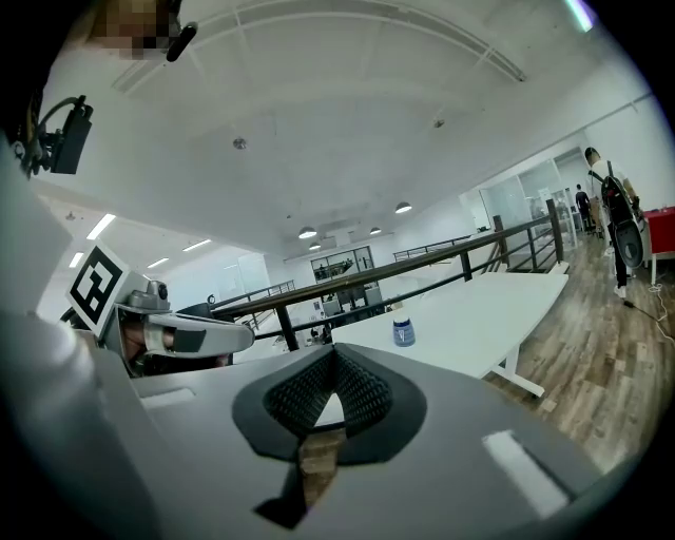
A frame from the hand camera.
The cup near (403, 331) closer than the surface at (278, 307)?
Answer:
Yes
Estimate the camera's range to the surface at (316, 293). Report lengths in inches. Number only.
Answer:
38
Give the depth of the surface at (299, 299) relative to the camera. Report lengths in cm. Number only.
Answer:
95
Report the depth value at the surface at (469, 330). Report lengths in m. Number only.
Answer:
0.44
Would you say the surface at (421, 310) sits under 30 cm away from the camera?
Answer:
No
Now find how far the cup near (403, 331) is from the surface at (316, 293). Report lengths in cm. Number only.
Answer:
58
